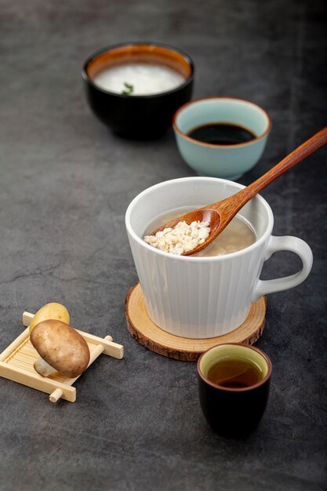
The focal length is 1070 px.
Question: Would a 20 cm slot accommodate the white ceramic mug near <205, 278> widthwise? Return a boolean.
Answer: true

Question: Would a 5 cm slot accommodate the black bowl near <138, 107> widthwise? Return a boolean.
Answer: false

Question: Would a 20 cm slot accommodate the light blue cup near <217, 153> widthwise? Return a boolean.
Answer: true

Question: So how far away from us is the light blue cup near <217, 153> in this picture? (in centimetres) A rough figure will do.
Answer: roughly 86 cm

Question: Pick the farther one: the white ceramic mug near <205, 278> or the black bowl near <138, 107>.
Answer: the black bowl

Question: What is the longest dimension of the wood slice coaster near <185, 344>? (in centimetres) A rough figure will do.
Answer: roughly 9 cm

